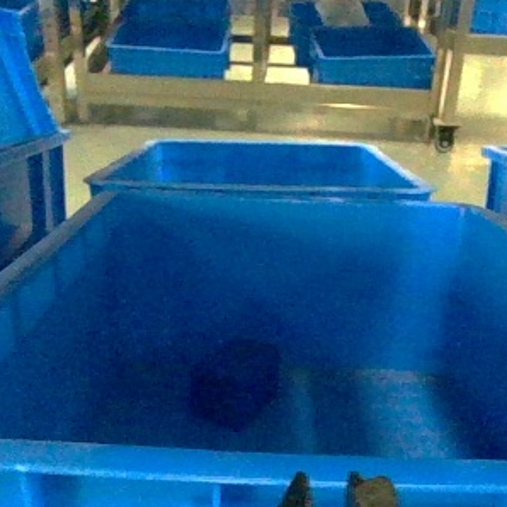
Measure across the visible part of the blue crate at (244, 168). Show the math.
Real size ≈ 31.7 cm
Edges: (106, 166), (407, 171)
Size in pixels = √((407 - 106)² + (171 - 166)²) = 301 px
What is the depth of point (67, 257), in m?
0.42
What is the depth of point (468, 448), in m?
0.50
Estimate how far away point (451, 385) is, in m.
0.58
